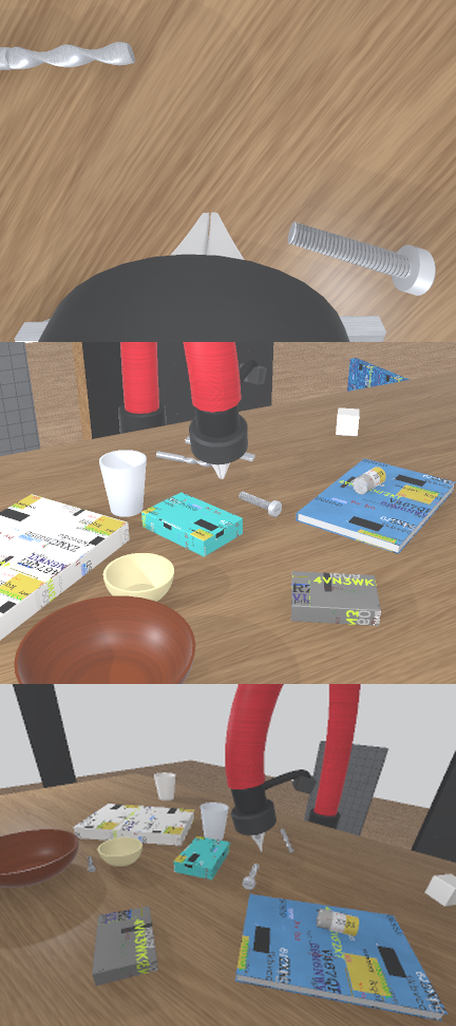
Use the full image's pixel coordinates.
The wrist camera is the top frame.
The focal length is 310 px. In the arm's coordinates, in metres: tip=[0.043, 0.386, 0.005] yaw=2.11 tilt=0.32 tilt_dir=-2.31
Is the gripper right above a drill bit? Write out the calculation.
Drill bit: at (66, 56)
Going straight down, the gripper lands at: (217, 198)
Error right in the image ≈ -0.072 m
Error up in the image ≈ 0.075 m
Image right, in the arm's axes = (cos(yaw), sin(yaw)) = (cos(2.11), sin(2.11)) = (-0.513, 0.858)
Image up, in the arm's axes = (-sin(yaw), cos(yaw)) = (-0.858, -0.513)
Move = error right · image right + error up · image up = -0.072 · (-0.513, 0.858) + 0.075 · (-0.858, -0.513) = (-0.027, -0.100) m
Goal = tip + move = (0.043, 0.386) + (-0.027, -0.100) = (0.016, 0.286) m
Distance to move = √((-0.027)² + (-0.100)²) = 0.104 m
Lined up (within 0.02 m)? 0.104 ≥ 0.02, so no
